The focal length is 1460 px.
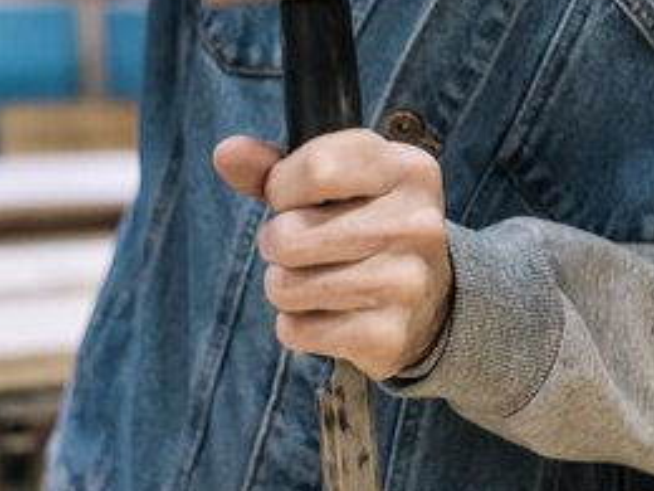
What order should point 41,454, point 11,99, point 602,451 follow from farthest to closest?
point 11,99
point 41,454
point 602,451

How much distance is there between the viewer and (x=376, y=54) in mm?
824

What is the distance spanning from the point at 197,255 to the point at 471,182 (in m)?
0.18

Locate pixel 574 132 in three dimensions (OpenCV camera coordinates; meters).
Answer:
(0.14, -0.06, 0.82)

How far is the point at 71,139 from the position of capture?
370cm

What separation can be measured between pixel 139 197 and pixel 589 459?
0.38 metres

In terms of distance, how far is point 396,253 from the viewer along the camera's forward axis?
0.61 meters

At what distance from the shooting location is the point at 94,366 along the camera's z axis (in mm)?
1019

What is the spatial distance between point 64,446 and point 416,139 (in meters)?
0.39

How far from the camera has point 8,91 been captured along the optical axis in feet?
12.3

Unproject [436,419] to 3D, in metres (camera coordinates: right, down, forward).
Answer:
(0.06, 0.10, 0.84)

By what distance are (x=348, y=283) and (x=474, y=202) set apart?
25 cm

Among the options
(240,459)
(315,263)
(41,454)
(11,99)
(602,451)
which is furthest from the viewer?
(11,99)

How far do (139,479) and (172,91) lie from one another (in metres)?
0.25

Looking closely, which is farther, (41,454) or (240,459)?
(41,454)

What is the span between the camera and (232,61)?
86 centimetres

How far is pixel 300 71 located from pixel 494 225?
0.20 m

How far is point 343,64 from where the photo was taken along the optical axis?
605mm

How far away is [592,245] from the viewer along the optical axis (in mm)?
708

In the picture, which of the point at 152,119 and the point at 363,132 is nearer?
the point at 363,132

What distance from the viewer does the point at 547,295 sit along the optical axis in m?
0.68

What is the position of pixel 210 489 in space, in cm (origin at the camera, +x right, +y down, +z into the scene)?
(-7, 15, 89)

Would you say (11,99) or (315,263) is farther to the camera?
(11,99)
